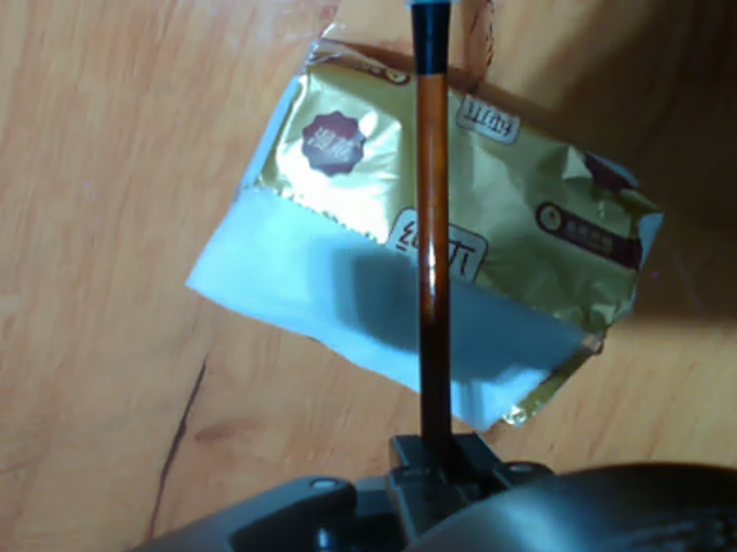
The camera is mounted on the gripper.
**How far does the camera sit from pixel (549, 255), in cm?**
26.1

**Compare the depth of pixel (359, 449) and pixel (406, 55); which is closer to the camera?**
pixel (406, 55)

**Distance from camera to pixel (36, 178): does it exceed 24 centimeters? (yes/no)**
yes

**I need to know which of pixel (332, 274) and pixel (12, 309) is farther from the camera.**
pixel (12, 309)

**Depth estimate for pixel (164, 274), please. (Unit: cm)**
33.5

